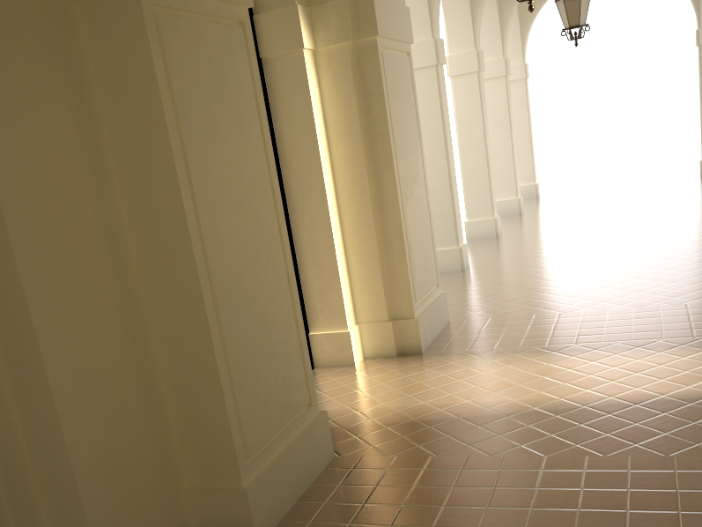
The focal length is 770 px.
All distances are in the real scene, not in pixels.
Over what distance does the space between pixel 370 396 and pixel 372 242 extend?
78.9 inches

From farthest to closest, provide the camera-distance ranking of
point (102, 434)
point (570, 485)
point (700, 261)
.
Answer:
point (700, 261) > point (570, 485) > point (102, 434)

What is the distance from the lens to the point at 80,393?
4334mm

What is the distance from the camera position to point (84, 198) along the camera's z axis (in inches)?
181

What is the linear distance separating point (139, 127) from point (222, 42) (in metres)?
1.05

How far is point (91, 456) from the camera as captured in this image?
4.34 metres

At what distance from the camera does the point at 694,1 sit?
22635 mm

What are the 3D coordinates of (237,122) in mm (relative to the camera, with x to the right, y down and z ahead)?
(-795, -968, 5536)

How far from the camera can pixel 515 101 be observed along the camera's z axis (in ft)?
80.7

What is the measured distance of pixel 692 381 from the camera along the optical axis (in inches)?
273

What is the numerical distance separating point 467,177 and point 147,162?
1361 centimetres

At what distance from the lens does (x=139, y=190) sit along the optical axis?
4853mm

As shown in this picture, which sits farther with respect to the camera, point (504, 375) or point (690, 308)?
point (690, 308)

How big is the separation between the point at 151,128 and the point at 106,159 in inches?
14.6

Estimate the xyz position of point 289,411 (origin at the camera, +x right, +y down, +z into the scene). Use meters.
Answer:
(-0.47, 1.13, 5.81)

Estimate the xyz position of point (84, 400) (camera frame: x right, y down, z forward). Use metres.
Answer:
(-1.54, 0.79, 4.36)

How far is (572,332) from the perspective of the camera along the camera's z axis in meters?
9.07

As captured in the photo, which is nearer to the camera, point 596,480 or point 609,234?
point 596,480

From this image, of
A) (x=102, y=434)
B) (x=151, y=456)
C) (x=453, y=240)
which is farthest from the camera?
(x=453, y=240)

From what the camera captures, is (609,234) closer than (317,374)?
No

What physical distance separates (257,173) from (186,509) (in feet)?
8.09

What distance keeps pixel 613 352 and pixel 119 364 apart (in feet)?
17.6

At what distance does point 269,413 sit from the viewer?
551 cm
